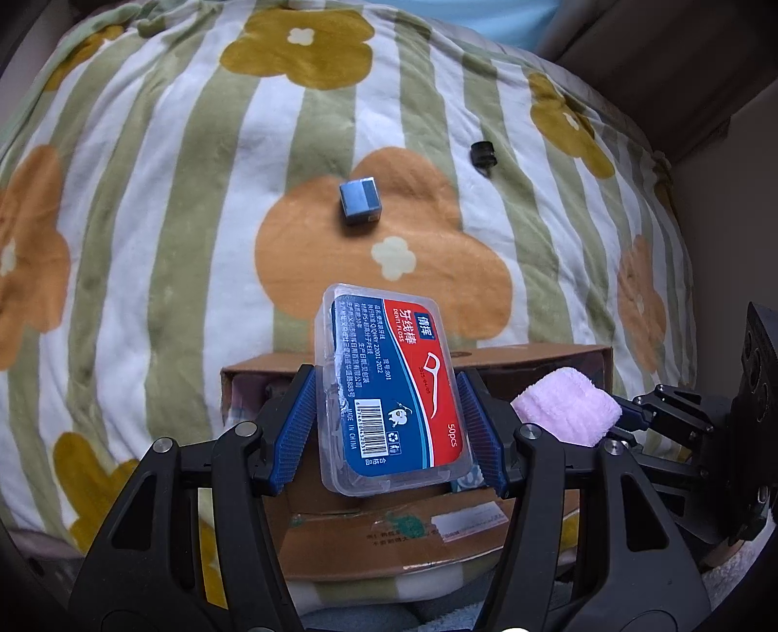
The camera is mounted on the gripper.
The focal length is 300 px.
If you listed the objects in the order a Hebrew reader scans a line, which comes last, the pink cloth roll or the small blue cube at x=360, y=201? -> The small blue cube.
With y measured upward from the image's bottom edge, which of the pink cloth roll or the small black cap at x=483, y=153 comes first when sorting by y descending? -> The small black cap.
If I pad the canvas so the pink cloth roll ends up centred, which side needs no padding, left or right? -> Left.
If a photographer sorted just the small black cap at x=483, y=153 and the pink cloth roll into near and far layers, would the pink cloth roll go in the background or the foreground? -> The foreground.
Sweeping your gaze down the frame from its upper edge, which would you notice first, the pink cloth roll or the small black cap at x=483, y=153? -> The small black cap.
